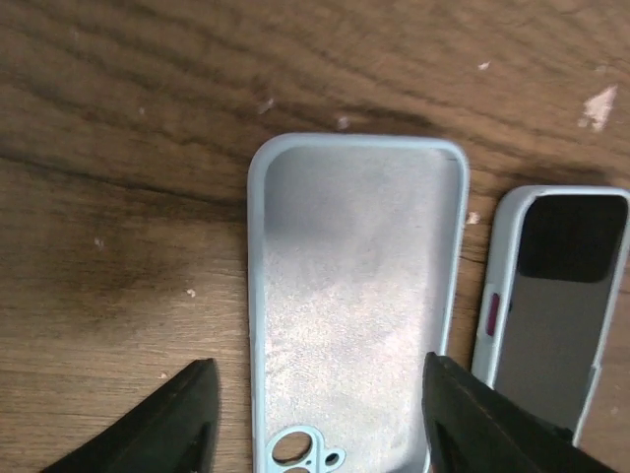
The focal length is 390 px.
Does the case at (x=355, y=216) sit on the left-hand side of the gripper in this picture? Reply YES or NO. Answer: NO.
If you want to line up with the phone at (x=558, y=243), is it a left or a right move? Reply in plain English. Answer: From the hand's current position, the phone at (x=558, y=243) is to the right.
Quick check: fingertips to the case at (x=355, y=216), along the approach axis, how far? Roughly is fine. Reply in plain English. Answer: Looking down the gripper's axis, the fingertips are behind the case at (x=355, y=216) by 55 millimetres.
From this vantage point, how far off is the phone at (x=558, y=243)? Roughly is fine. Reply in plain English. Answer: From the viewpoint of this photo, the phone at (x=558, y=243) is 159 millimetres away.
